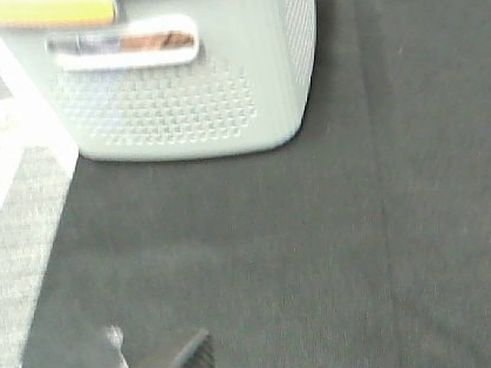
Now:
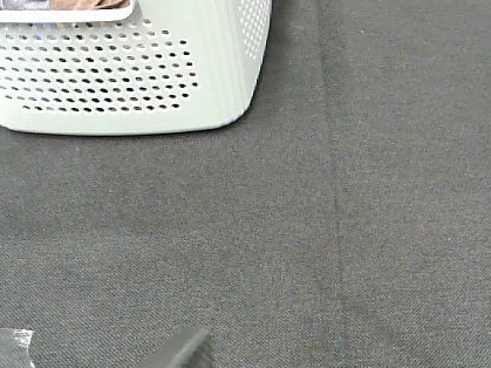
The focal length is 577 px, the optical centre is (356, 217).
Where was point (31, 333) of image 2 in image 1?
[121, 336]
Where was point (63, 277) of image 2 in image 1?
[147, 285]
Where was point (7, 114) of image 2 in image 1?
[89, 146]
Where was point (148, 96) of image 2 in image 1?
[212, 125]
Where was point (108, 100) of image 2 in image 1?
[177, 130]
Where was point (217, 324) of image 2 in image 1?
[282, 321]
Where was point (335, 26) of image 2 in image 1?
[376, 47]
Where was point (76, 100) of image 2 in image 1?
[149, 131]
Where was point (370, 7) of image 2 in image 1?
[408, 27]
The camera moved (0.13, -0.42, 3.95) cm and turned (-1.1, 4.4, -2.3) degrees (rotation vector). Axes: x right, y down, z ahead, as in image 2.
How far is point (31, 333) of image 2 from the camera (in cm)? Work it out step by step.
In image 1: (121, 336)
Lens distortion: small
With the camera's turn undone = (121, 336) rotated by (1.1, -4.4, 2.3) degrees = (64, 318)
Disparity in x = 64 - 31 = 33 px
Pixels from centre = 64 - 356 = -292 px
Depth = (focal length * move right - pixels from centre * move ahead) / disparity = (577 * 0.13 - (-292) * 3.95) / 33 = (75.01 - (-1153.4)) / 33 = 1228.41 / 33 = 37.2 cm
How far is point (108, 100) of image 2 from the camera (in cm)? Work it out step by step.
In image 1: (177, 130)
Lens distortion: small
With the camera's turn undone = (177, 130) rotated by (1.1, -4.4, 2.3) degrees = (130, 108)
Disparity in x = 130 - 108 = 22 px
Pixels from centre = 130 - 356 = -226 px
Depth = (focal length * move right - pixels from centre * move ahead) / disparity = (577 * 0.13 - (-226) * 3.95) / 22 = (75.01 - (-892.7)) / 22 = 967.71 / 22 = 44.0 cm
